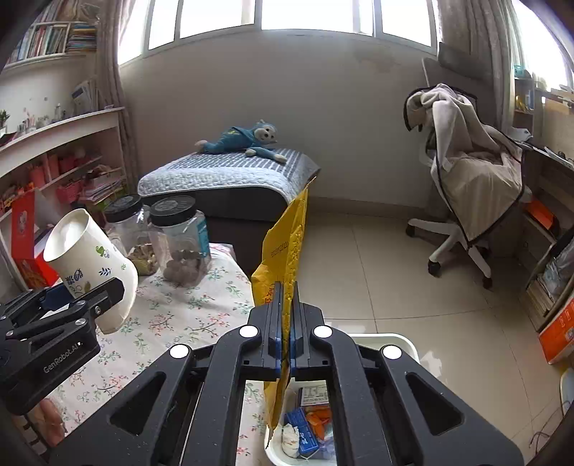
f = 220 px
Where in the image can you see the draped chair? 467,172
Determine the distance from the point at 186,264 to the blue plush monkey at 244,144. Tell me briefly. Straight-line distance, the point at 186,264 to the blue plush monkey at 244,144: 657 mm.
distance camera the point at 354,204
Tell me briefly. The z-distance from the camera to the point at 354,204 is 1261 mm.
